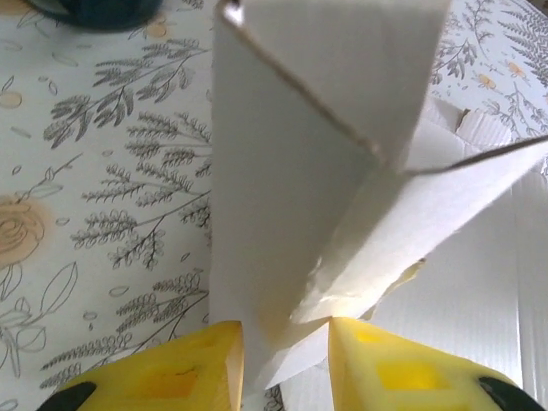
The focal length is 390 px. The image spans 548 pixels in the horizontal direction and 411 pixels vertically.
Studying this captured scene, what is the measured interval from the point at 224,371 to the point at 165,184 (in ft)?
0.406

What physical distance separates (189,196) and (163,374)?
116 millimetres

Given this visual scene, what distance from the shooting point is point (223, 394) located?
71 mm

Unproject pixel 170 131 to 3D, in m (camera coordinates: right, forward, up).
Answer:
(-0.052, 0.196, 0.037)

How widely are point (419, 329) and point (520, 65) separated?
1.019ft

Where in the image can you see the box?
(296,155)

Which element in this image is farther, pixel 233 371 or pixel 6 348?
pixel 6 348

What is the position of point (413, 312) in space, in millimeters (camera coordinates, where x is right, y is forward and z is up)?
(70, 195, -53)

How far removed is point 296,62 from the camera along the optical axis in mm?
48

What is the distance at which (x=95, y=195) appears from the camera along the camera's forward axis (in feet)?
0.549

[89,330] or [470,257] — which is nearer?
[89,330]

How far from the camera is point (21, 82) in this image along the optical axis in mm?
180

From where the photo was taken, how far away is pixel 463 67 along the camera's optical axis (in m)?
0.326

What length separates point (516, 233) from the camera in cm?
24.9

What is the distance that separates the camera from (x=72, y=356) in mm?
138

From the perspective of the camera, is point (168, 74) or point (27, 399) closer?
point (27, 399)

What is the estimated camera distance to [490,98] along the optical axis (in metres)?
0.317

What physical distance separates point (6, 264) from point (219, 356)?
113mm
